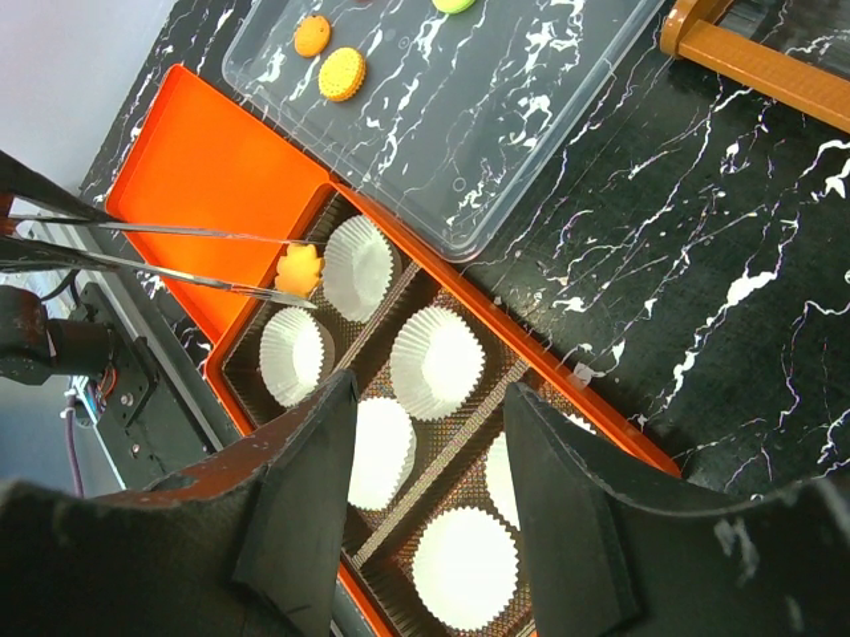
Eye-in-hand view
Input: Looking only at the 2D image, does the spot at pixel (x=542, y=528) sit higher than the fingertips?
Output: No.
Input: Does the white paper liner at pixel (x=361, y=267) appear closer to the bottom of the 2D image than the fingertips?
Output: No.
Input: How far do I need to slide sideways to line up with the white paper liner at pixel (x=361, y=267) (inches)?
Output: Close to 2.0 in to the left.
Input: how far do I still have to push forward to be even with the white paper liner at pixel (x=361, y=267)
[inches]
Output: About 8.3 in, forward only.
